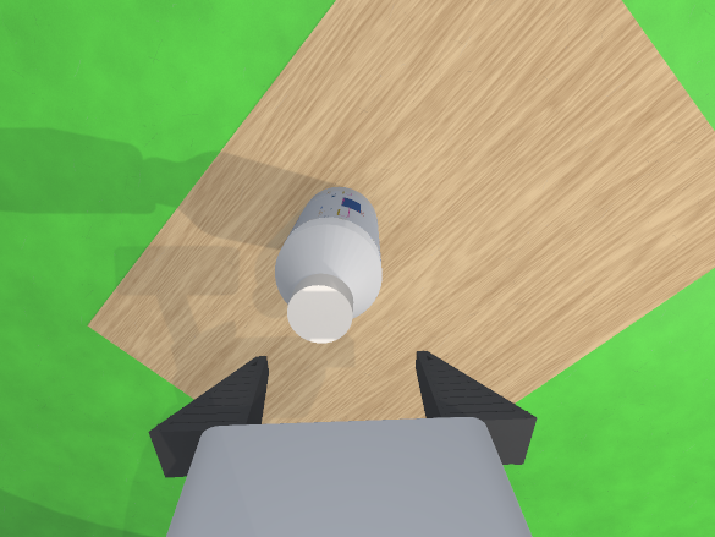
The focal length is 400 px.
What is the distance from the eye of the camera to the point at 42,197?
0.31 metres

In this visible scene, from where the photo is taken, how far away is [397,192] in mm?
303

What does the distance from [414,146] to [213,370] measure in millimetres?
266

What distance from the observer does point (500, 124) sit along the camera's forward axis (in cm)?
28.3

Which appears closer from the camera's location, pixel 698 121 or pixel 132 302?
pixel 698 121

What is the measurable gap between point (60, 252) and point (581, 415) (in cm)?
48.5

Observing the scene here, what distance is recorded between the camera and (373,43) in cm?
26.6

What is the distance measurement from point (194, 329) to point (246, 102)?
7.78 inches

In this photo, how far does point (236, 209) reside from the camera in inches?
12.22

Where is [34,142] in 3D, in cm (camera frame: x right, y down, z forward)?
(-24.2, -9.5, 29.5)

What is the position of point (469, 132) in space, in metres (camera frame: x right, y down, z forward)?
(0.079, -0.095, 0.286)

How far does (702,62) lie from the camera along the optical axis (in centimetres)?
26.8

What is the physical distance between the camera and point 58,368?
0.38m

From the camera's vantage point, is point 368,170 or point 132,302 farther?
point 132,302

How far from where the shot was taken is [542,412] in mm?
382

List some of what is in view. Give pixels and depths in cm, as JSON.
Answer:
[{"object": "bottle", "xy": [330, 264], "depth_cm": 19.5}]

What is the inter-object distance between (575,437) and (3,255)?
54.2 centimetres

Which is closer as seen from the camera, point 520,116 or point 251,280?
point 520,116
